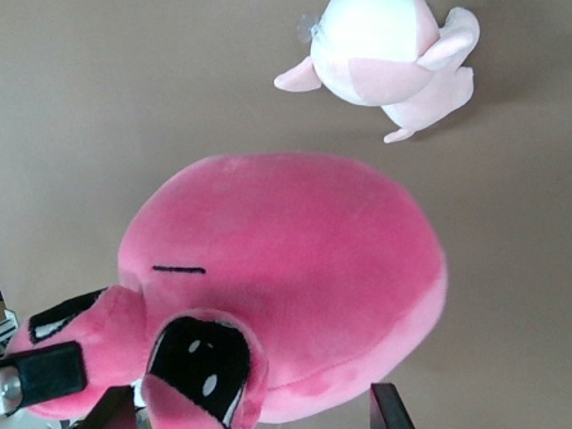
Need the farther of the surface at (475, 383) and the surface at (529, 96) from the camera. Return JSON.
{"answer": "surface at (475, 383)"}
